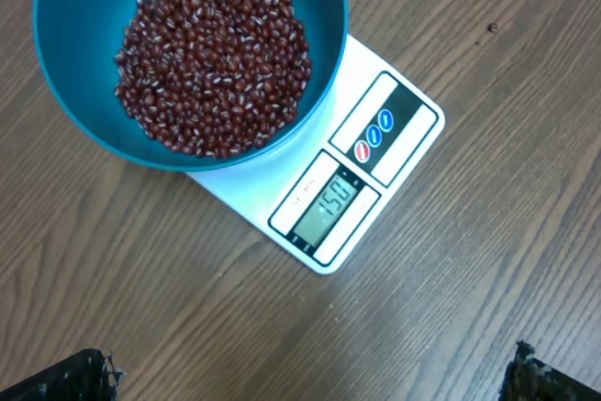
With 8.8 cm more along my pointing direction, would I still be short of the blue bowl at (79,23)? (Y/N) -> Y.
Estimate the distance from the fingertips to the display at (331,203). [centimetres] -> Looks like 21.2 cm.
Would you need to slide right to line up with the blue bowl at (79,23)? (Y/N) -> N.
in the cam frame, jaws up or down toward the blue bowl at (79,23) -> Up, in its own frame.
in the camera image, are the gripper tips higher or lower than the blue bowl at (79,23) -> In the camera image, the gripper tips appear lower than the blue bowl at (79,23).
